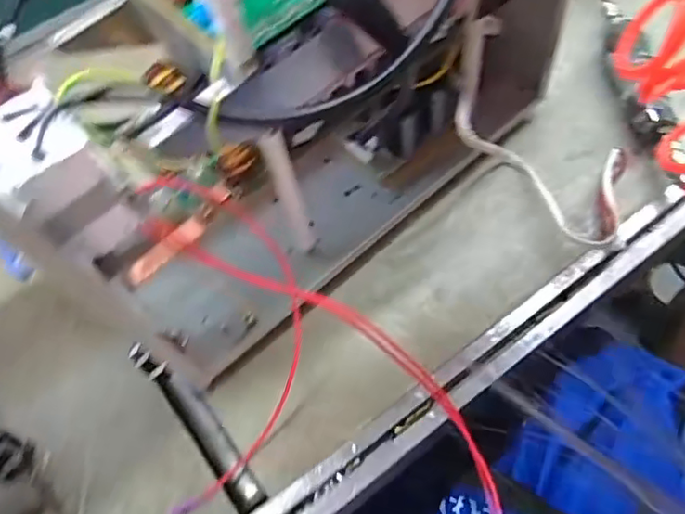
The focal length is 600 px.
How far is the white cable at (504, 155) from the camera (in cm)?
58.6
